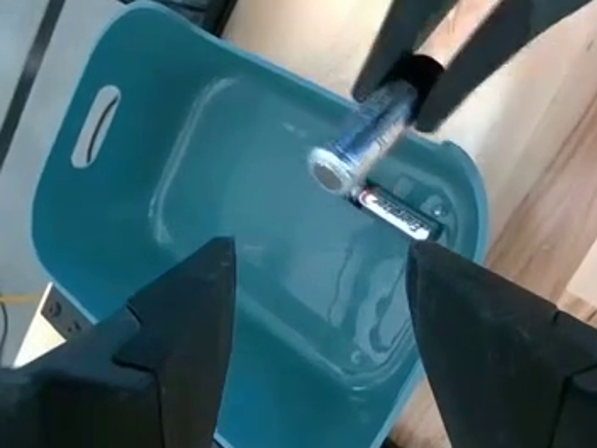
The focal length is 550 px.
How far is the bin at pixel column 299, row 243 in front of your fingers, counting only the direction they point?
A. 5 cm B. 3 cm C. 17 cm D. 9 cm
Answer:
C. 17 cm
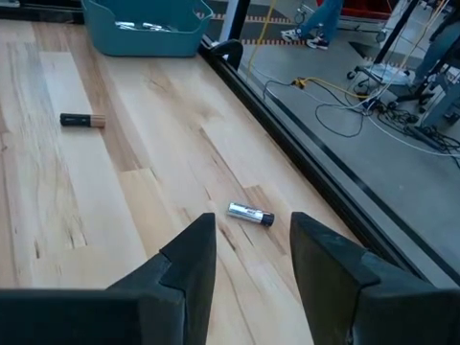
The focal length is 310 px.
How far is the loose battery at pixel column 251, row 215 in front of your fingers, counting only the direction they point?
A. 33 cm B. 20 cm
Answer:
B. 20 cm
